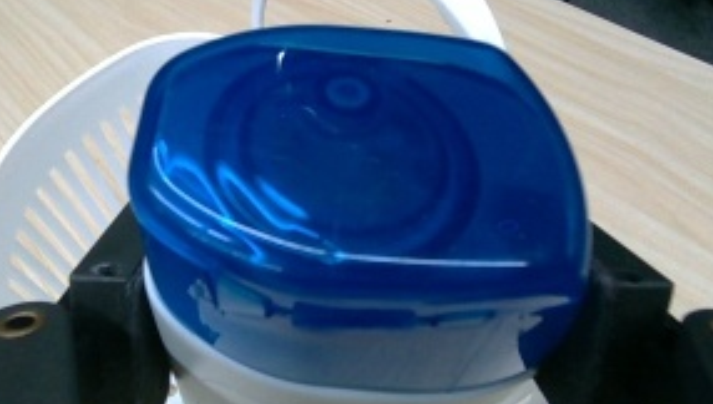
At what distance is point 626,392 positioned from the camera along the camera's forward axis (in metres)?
0.079

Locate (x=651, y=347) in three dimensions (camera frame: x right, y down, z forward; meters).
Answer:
(0.038, 0.019, 0.077)

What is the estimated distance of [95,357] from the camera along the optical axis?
0.231 ft

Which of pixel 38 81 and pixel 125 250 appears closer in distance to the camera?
pixel 125 250

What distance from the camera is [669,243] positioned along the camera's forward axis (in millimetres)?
256

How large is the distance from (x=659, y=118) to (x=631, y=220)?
7.0 cm

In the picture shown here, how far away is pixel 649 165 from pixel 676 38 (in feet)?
4.206

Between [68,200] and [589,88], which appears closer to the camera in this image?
[68,200]

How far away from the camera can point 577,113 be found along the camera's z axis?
11.75 inches

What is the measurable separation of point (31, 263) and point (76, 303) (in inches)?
4.22

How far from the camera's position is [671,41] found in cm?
134.7

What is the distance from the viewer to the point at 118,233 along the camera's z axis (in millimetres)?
79

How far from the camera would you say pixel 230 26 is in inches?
13.01

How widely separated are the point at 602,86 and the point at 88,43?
11.95 inches

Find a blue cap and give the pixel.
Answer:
[360, 193]

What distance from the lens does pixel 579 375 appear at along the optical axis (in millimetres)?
80

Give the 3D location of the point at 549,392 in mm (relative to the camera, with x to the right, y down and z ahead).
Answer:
(29, 29, 88)

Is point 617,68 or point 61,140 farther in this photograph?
point 617,68
